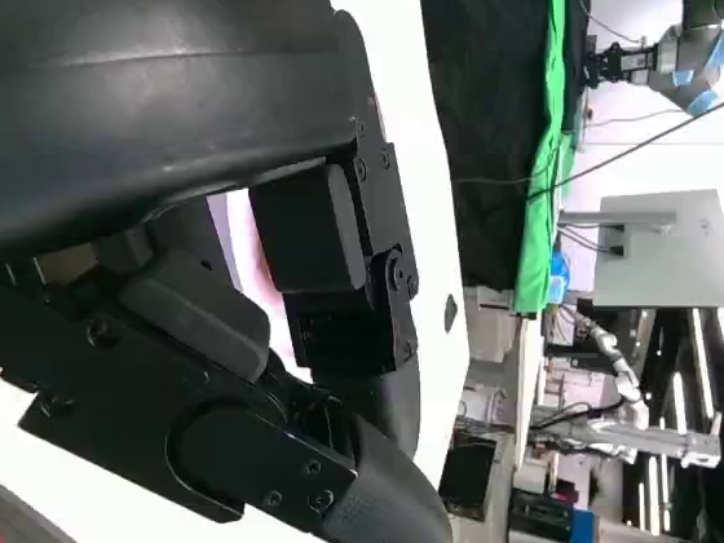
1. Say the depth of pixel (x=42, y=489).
0.194 m
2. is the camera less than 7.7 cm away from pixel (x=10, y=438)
no
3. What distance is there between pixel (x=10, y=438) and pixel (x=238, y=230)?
0.129 m
